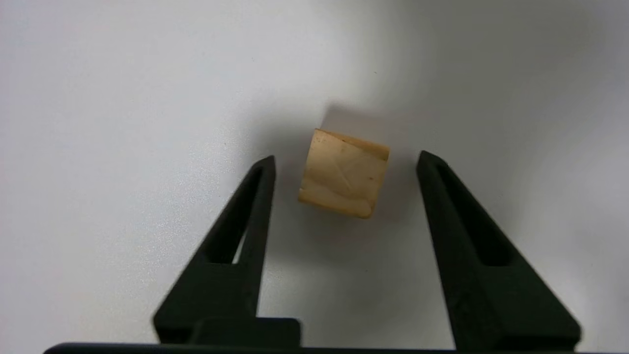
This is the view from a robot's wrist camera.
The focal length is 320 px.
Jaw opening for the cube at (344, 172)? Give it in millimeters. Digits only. 26
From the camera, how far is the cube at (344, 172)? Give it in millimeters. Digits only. 104
